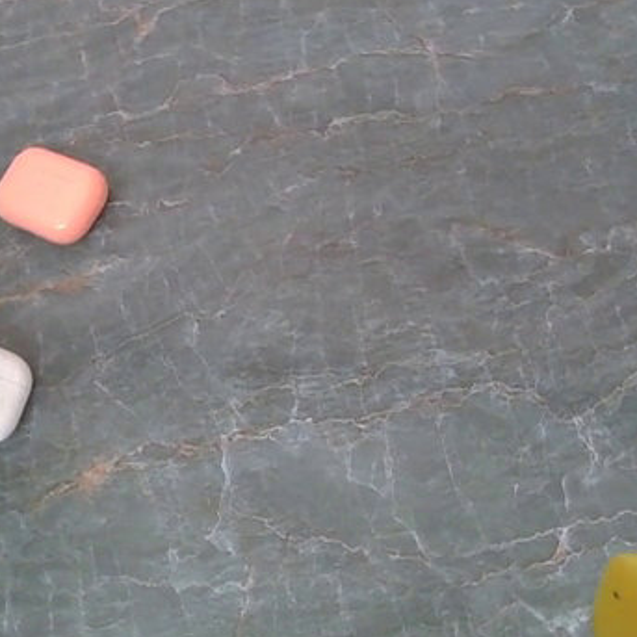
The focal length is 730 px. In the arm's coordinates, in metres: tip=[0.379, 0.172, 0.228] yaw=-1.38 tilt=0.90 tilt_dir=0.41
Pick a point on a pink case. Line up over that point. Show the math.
Pink case: pixel (51, 194)
Going straight down, the gripper lands at: (376, 620)
Offset right in the picture ≈ -0.145 m
Offset up in the picture ≈ 0.202 m
Picture right, in the arm's axes = (cos(yaw), sin(yaw)) = (cos(-1.38), sin(-1.38)) = (0.190, -0.982)
Picture up, in the arm's axes = (-sin(yaw), cos(yaw)) = (0.982, 0.190)
Move = offset right * picture right + offset up * picture up = -0.145 * (0.190, -0.982) + 0.202 * (0.982, 0.190) = (0.171, 0.181) m
Target = tip + move = (0.379, 0.172) + (0.171, 0.181) = (0.550, 0.353) m
Length of the move = sqrt(0.171^2 + 0.181^2) = 0.249 m
Lined up already (within 0.02 m)? 0.249 >= 0.02, so no
